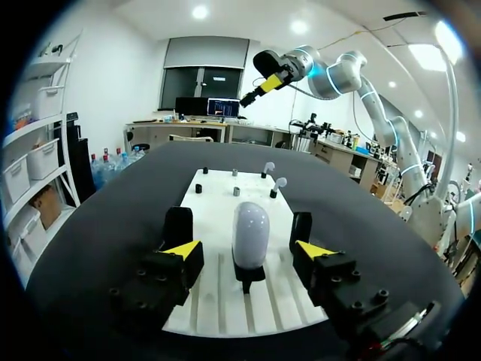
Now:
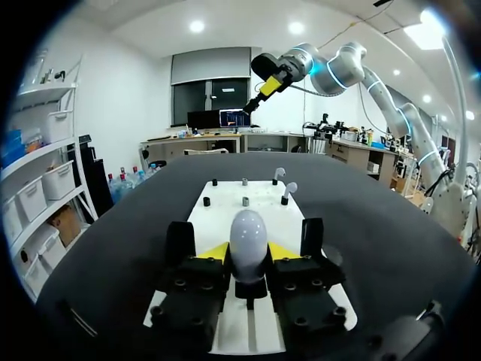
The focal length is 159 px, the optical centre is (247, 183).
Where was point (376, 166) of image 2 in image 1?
[358, 170]
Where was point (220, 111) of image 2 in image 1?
[209, 99]
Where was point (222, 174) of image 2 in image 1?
[211, 163]
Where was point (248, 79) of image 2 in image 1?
[241, 70]
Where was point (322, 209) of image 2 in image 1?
[307, 205]
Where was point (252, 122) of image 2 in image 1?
[240, 114]
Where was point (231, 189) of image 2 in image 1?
[222, 178]
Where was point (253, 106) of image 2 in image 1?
[249, 100]
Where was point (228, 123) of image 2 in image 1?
[215, 112]
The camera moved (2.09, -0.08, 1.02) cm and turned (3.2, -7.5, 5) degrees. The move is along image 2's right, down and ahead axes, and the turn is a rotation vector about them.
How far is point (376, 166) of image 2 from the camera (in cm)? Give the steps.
In image 1: (358, 170)
Lens distortion: too large to triangulate
Depth by eye ~ 160.7 cm
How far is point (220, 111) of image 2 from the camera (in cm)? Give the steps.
In image 1: (209, 99)
Lens distortion: too large to triangulate
Depth by eye ~ 243.8 cm
